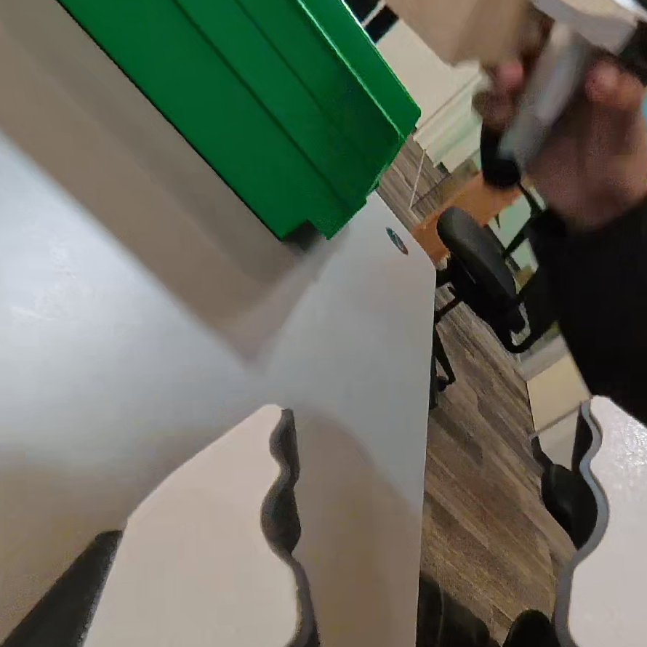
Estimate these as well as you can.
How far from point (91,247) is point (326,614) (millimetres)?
170 mm.

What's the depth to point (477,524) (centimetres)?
203.2 cm.

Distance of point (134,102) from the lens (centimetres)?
38.2 cm.

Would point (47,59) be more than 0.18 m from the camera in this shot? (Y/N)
Y.

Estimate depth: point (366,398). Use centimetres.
35.5 cm.

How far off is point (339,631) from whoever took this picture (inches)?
8.2 in.

